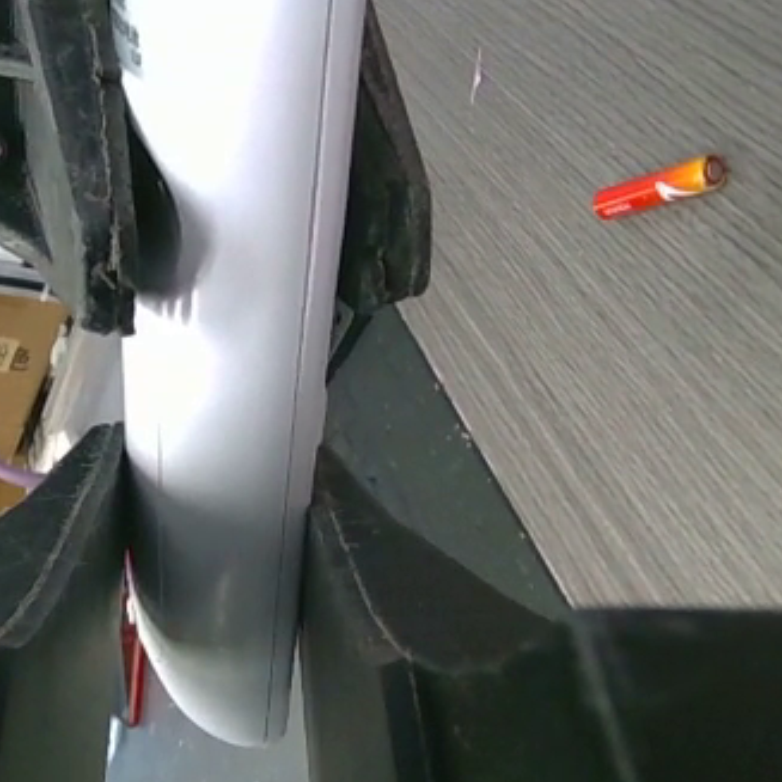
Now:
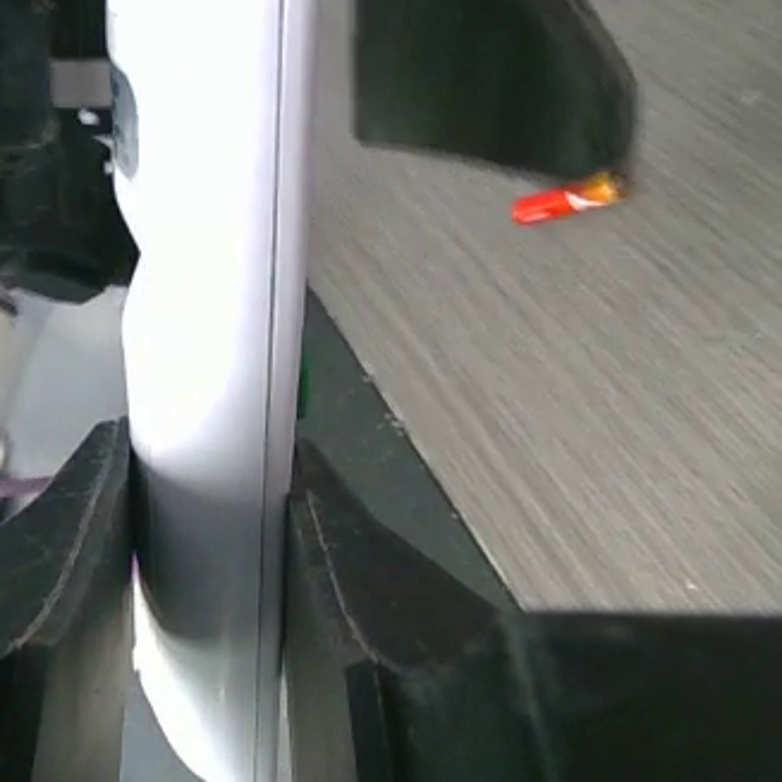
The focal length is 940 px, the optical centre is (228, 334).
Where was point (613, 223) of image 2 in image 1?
[705, 214]
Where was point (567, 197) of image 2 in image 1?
[656, 186]
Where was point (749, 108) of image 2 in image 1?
out of view
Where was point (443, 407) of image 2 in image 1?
[515, 417]
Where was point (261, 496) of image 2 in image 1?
moved
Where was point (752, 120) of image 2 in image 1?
out of view
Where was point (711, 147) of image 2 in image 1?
out of view
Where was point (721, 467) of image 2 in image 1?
out of view
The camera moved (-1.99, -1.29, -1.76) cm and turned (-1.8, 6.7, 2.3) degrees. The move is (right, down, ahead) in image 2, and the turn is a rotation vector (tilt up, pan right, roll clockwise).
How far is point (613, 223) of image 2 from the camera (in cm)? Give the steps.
Same point in image 1: (705, 214)
Lens distortion: small
With the camera's turn undone = (705, 214) rotated by (1.8, -6.7, -2.3) degrees = (570, 174)
Parallax in y = 174 - 223 = -49 px
Pixels from centre = 174 - 334 = -160 px
Depth = (focal length * move down - pixels from centre * move ahead) / parallax = (940 * (-1.29) - (-160) * (-1.76)) / (-49) = (-1212.6 - 281.6) / (-49) = -1494.2 / (-49) = 30.5 cm
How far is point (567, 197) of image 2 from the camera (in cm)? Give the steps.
Same point in image 1: (656, 186)
Lens distortion: small
With the camera's turn undone = (656, 186) rotated by (1.8, -6.7, -2.3) degrees = (525, 148)
Parallax in y = 148 - 197 = -49 px
Pixels from centre = 148 - 334 = -186 px
Depth = (focal length * move down - pixels from centre * move ahead) / parallax = (940 * (-1.29) - (-186) * (-1.76)) / (-49) = (-1212.6 - 327.36) / (-49) = -1539.96 / (-49) = 31.4 cm
